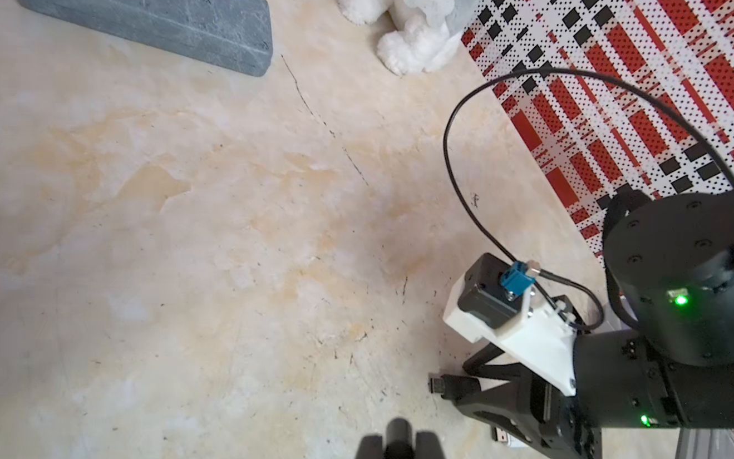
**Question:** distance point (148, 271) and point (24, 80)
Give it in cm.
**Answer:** 13.6 centimetres

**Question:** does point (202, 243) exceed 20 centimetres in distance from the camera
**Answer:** yes

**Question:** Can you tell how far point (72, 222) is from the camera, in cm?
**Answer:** 23.2 centimetres

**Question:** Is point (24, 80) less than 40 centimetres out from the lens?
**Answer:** yes

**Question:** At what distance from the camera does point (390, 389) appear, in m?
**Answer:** 0.287 metres

